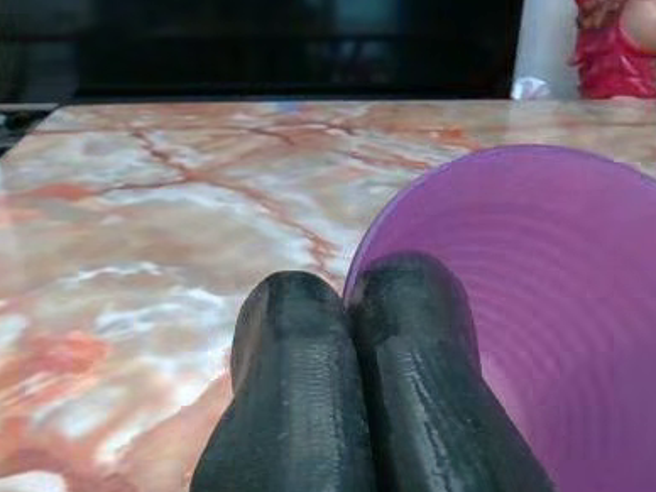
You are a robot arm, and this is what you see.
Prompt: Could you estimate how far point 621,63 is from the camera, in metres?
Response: 1.308

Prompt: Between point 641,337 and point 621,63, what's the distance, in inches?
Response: 51.6

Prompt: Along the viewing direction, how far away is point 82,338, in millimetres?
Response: 372

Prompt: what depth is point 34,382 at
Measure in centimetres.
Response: 33.2

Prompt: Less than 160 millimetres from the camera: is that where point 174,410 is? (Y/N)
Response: N.

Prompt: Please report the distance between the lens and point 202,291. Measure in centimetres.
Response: 42.5

